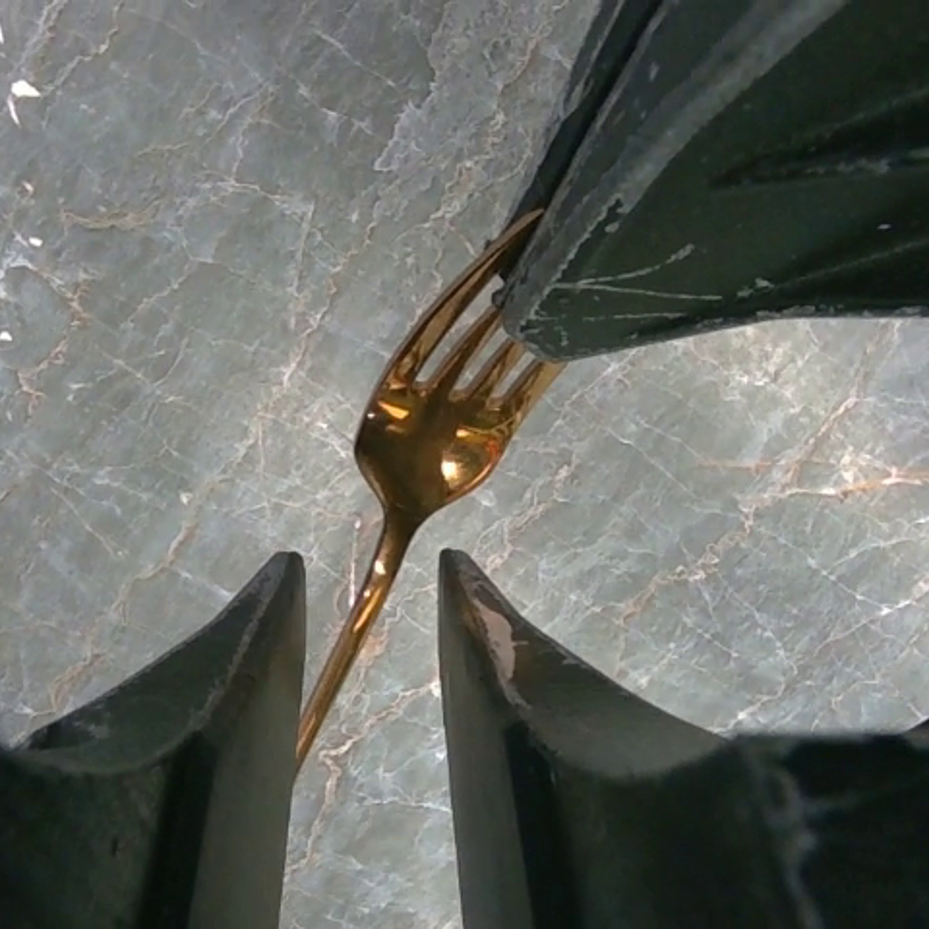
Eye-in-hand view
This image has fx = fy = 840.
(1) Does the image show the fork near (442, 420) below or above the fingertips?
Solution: above
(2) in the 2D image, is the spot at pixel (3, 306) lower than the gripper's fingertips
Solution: no
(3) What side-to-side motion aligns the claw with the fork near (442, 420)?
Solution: right 1.1 centimetres
